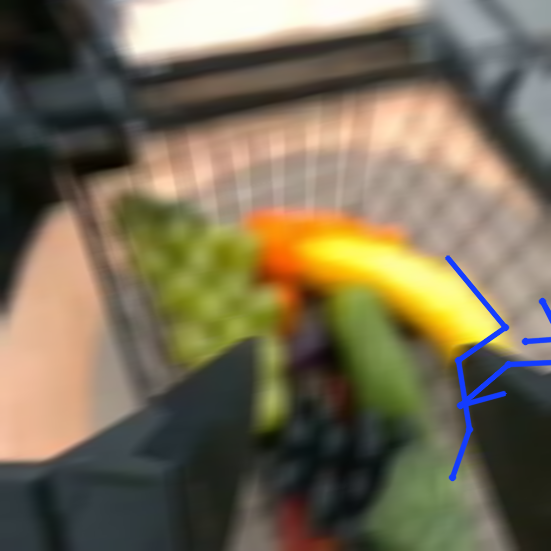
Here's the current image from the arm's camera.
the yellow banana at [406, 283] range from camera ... 30 cm
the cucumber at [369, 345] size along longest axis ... 8 cm
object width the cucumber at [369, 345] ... 4 cm
